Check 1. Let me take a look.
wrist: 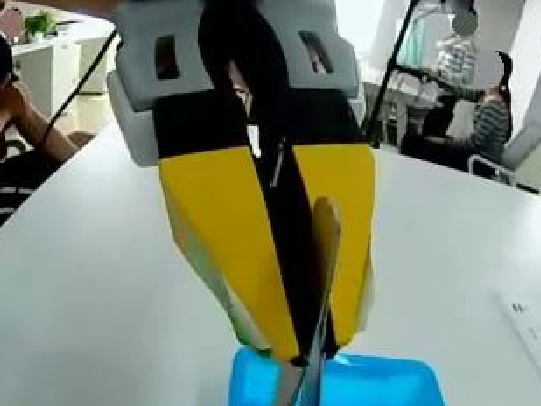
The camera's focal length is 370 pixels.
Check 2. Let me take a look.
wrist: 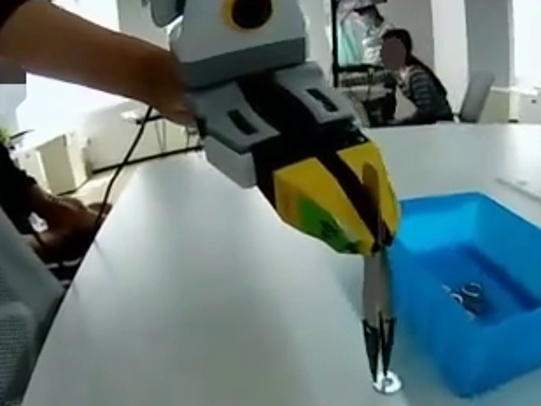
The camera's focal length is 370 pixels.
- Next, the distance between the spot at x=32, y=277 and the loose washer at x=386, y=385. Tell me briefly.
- The distance is about 32.5 cm.
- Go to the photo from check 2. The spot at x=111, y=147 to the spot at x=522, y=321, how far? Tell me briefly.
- approx 476.9 cm
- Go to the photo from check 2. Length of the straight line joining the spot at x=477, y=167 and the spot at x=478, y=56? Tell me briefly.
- Best guess: 394.5 cm.
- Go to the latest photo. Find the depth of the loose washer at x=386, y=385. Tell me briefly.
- The depth is 17.7 cm.
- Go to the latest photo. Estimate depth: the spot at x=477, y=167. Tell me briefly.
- Around 53.9 cm.
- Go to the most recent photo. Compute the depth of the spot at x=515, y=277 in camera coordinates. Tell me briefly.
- I'd say 24.0 cm.
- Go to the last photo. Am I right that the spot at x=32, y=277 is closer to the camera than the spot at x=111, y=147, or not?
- Yes
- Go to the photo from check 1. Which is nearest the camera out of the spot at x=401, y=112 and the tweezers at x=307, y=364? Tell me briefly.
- The tweezers at x=307, y=364, I think.
